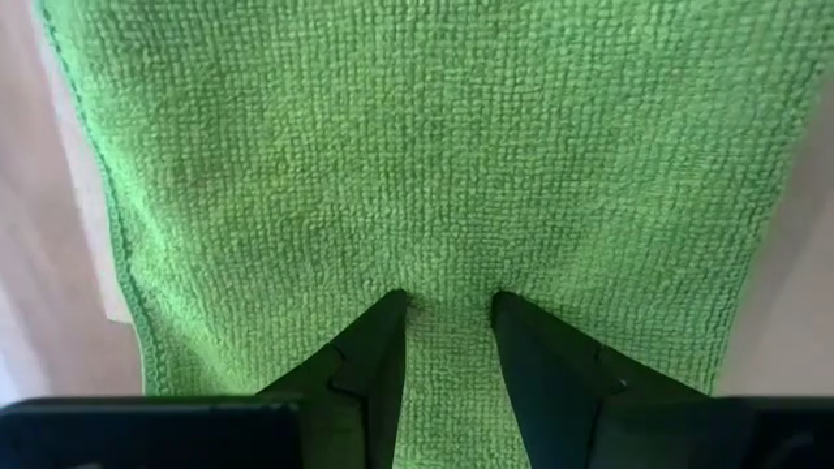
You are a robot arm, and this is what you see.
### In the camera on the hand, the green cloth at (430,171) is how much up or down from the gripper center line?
1.5 inches up.

